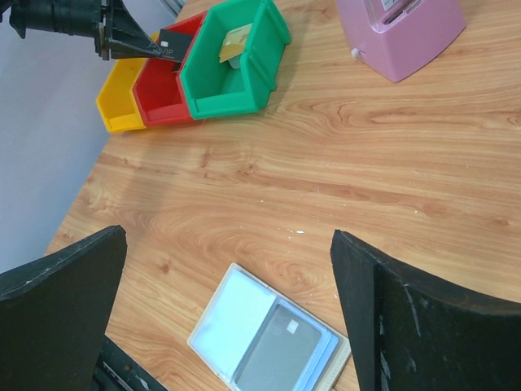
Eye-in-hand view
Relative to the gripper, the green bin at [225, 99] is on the left.
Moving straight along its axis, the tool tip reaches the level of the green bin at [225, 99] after 328 mm.
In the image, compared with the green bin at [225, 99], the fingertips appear lower.
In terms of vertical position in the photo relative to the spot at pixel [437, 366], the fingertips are further up.
